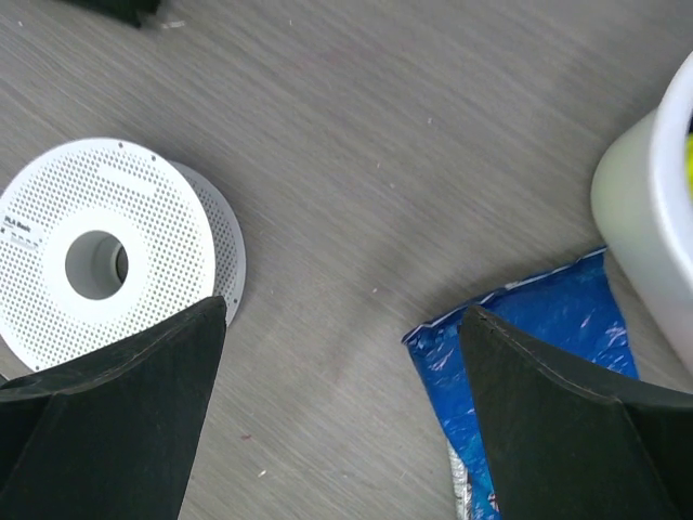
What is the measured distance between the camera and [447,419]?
331mm

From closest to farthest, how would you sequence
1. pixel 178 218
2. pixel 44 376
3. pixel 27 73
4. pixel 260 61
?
pixel 44 376
pixel 178 218
pixel 260 61
pixel 27 73

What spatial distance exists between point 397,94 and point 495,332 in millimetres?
300

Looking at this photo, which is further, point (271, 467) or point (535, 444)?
point (271, 467)

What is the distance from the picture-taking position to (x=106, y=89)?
400 mm

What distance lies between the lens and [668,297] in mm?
277

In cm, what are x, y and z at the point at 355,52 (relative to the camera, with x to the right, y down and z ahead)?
(0.7, -18.2, 37.2)

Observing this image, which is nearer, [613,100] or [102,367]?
[102,367]

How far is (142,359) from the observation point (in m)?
0.09

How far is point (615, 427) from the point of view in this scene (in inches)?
2.50

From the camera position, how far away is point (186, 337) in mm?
115

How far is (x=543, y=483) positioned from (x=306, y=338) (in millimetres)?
299

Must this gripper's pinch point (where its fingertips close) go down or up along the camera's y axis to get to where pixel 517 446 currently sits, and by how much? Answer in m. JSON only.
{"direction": "down", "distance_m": 0.026}

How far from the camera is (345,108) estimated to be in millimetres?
372

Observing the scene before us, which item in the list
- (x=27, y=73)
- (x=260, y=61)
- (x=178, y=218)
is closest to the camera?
(x=178, y=218)

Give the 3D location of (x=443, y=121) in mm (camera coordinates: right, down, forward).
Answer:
(82, -118, 362)

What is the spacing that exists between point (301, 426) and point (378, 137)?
263 mm

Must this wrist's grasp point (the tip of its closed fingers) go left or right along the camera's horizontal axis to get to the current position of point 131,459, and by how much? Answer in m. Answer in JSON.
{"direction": "left", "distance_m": 0.042}

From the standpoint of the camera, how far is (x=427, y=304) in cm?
36.3

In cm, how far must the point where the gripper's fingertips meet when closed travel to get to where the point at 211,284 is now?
19.4

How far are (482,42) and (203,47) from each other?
0.25m

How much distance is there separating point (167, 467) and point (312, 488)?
309 millimetres

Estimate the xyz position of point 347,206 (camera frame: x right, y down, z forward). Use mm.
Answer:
(-1, -46, 371)

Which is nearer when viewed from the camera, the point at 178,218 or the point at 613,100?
the point at 178,218

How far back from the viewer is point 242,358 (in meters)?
0.38

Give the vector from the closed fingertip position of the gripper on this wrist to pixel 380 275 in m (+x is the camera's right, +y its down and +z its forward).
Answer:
(0.031, -0.004, 0.218)

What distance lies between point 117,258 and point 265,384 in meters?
0.18
